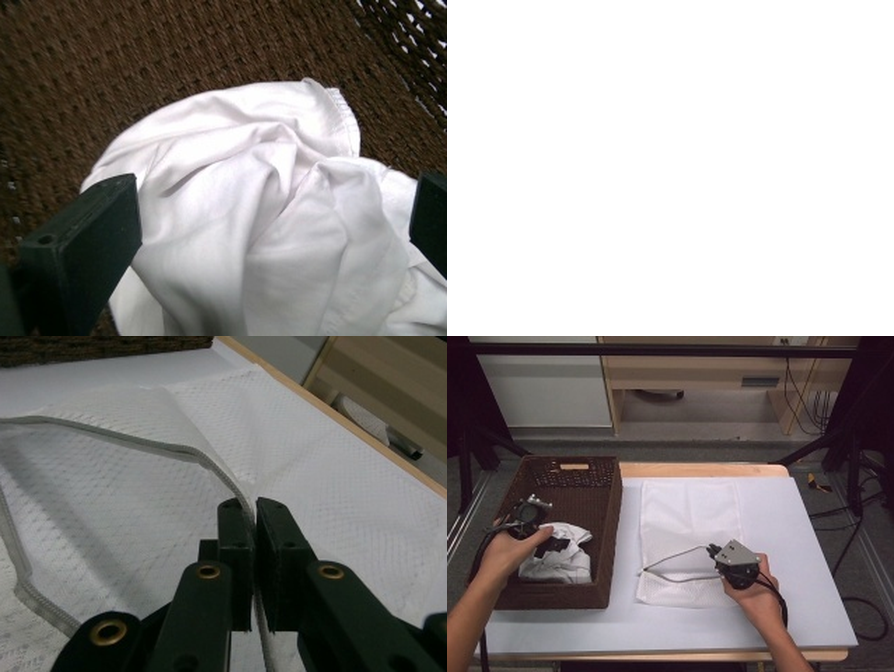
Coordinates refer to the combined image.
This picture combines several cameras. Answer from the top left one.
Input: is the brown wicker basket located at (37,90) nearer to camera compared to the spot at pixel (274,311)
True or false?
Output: False
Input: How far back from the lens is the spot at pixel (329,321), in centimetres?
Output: Around 13.5 centimetres
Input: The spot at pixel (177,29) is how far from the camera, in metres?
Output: Around 0.217 metres
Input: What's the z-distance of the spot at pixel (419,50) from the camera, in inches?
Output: Around 6.8 inches
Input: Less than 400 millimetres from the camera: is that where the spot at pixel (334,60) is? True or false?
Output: True
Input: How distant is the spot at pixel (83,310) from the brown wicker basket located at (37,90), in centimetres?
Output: Around 19.9 centimetres
